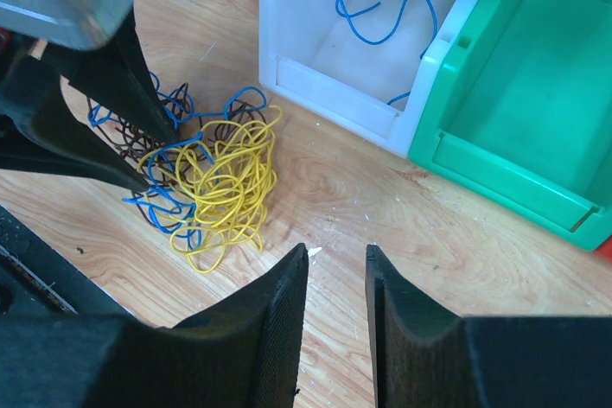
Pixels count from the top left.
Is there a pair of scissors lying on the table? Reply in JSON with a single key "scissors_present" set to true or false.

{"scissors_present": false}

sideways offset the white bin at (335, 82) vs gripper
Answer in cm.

0.5 centimeters to the left, approximately.

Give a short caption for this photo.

Robot grippers near tangled wires and bins

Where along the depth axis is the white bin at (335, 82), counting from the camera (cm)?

That's 23.9 centimeters.

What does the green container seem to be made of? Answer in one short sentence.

It seems to be made of plastic.

